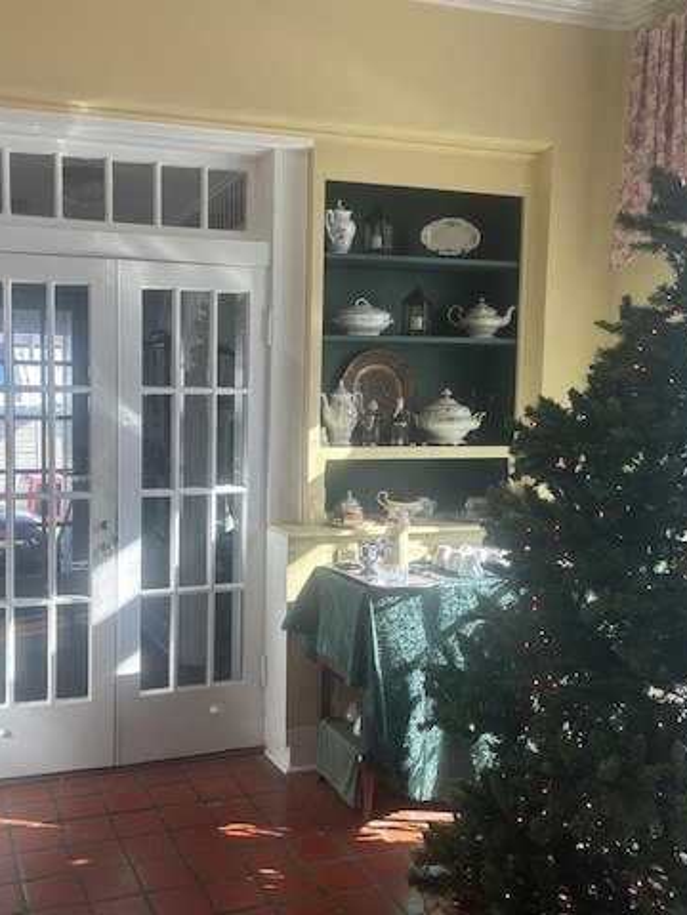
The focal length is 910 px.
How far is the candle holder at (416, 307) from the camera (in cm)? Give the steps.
Endpoints: (417, 286), (417, 335)
Real span ≈ 21.5 cm
Apparent span = 335 − 286 = 49 px
Depth = focal length × real span ÷ apparent span = 910 × 21.5 ÷ 49 = 399.3 cm
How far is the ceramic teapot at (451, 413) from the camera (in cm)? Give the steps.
Endpoints: (427, 441), (465, 405)
Real span ≈ 22.9 cm
Apparent span = √((465 − 427)² + (441 − 405)²) = 52 px
Depth = focal length × real span ÷ apparent span = 910 × 22.9 ÷ 52 = 400.8 cm
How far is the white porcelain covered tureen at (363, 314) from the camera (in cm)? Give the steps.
Endpoints: (333, 319), (393, 319)
Real span ≈ 25.2 cm
Apparent span = 393 − 333 = 60 px
Depth = focal length × real span ÷ apparent span = 910 × 25.2 ÷ 60 = 382.2 cm
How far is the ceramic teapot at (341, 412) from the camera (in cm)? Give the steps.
Endpoints: (341, 379), (345, 446)
Real span ≈ 28.1 cm
Apparent span = √((345 − 341)² + (446 − 379)²) = 67 px
Depth = focal length × real span ÷ apparent span = 910 × 28.1 ÷ 67 = 381.7 cm
